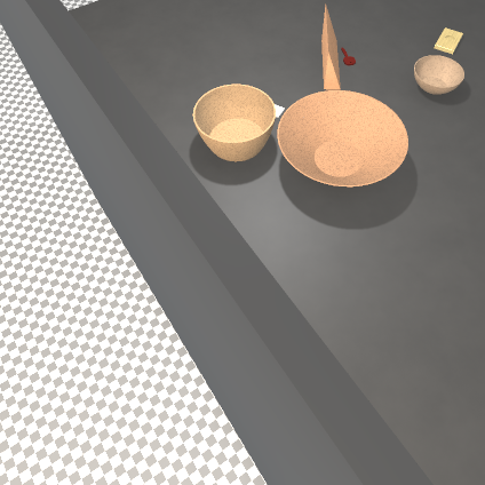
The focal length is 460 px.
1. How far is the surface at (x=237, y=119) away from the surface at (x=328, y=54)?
approx. 210 millimeters
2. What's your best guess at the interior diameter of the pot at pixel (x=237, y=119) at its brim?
approx. 137 millimeters
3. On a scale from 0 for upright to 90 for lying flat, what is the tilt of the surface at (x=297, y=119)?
approx. 46 degrees
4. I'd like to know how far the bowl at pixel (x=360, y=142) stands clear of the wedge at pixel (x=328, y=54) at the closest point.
approx. 75 millimeters
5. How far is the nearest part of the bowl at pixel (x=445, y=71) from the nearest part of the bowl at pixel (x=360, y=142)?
approx. 131 millimeters
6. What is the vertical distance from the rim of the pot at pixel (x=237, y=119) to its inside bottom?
approx. 65 millimeters
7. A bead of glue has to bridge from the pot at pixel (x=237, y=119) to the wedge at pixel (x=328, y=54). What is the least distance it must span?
approx. 149 millimeters
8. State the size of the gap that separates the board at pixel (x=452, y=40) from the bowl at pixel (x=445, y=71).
approx. 77 millimeters
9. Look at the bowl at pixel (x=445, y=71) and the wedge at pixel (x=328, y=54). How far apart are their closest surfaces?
approx. 146 millimeters
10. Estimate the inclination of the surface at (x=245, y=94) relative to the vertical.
approx. 11 degrees
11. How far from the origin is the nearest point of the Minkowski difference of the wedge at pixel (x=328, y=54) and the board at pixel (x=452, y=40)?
approx. 211 millimeters
